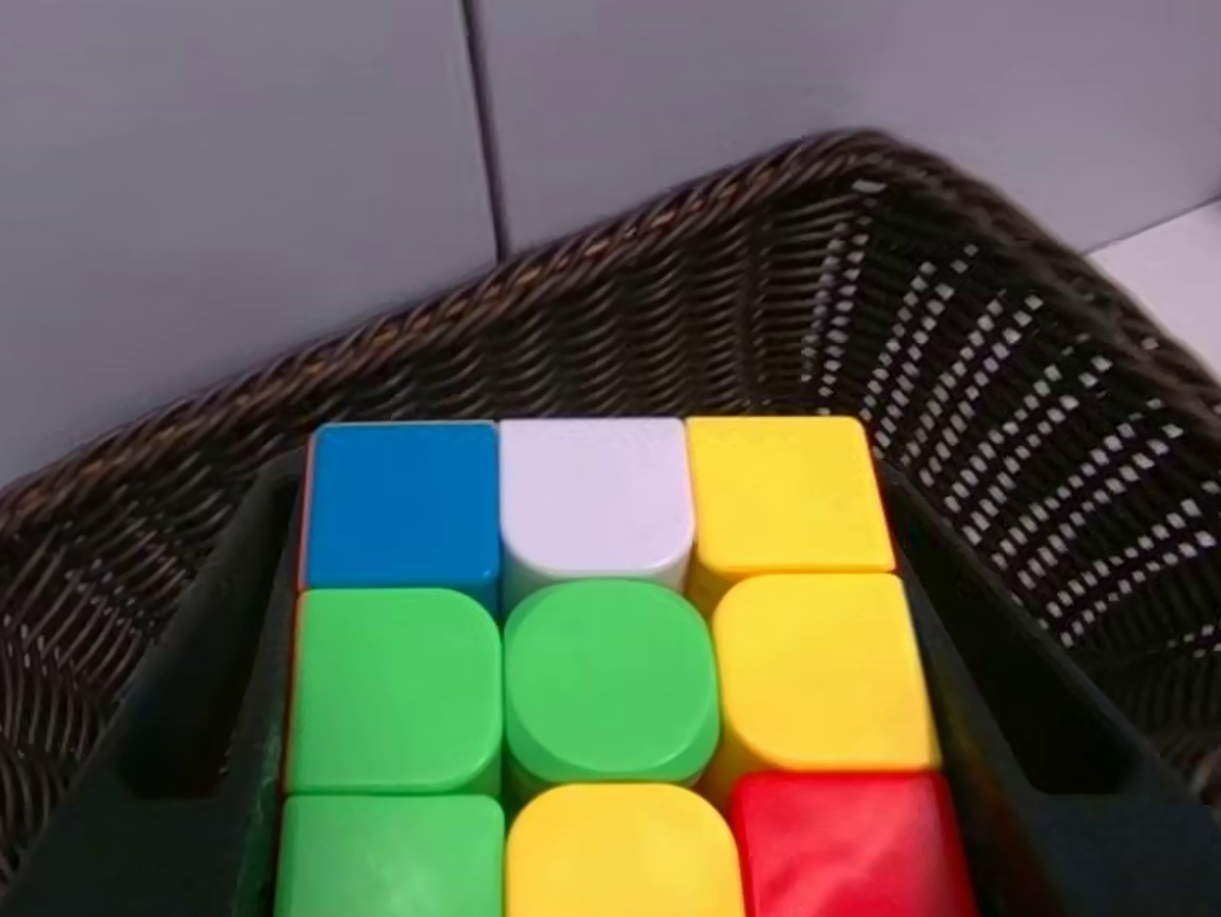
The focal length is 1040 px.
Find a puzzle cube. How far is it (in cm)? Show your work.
Pixel: (614, 717)
Edge pixels: (504, 690), (716, 678)
Span in pixels = √((716 - 504)² + (690 - 678)²) = 212 px
Physical span ≈ 1.7 cm
Depth = focal length · physical span / span in pixels = 1040 · 1.7 / 212 = 8.3 cm
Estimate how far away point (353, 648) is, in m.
0.086
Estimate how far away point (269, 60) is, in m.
0.213
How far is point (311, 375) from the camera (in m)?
0.266
